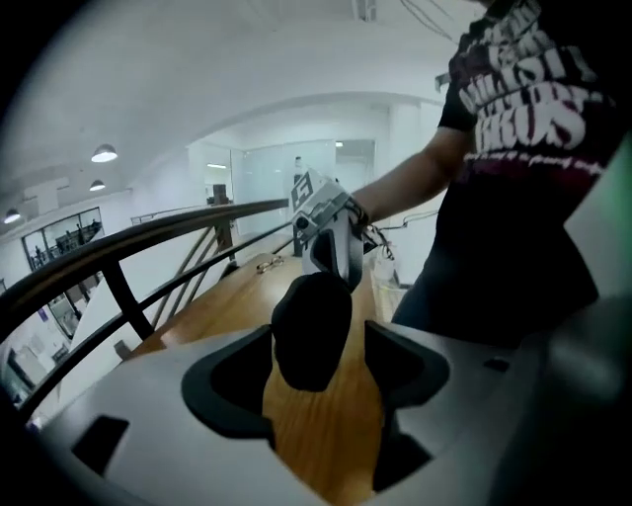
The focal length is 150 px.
**Question:** please estimate depth for pixel (228,167)
Tell me briefly.
**Answer:** Roughly 333 cm.

**Question:** i need the depth for pixel (376,155)
Tell me briefly.
**Answer:** Looks like 274 cm.

**Question:** How far is pixel (201,135) from me, looking through this camera? Tell me briefly.
**Answer:** Estimated at 181 cm.

**Question:** Compute the depth of pixel (248,153) in camera coordinates. Tell me briefly.
**Answer:** The depth is 348 cm.

**Question:** Find the distance between pixel (307,270) and pixel (201,135). Tell me briefly.
**Answer:** Just about 334 cm.

**Question:** the depth at pixel (307,270)? Tell me briefly.
**Answer:** It's roughly 19 cm from the lens.

**Question:** camera to pixel (275,127) distance pls
Tell me briefly.
**Answer:** It's roughly 287 cm from the lens.

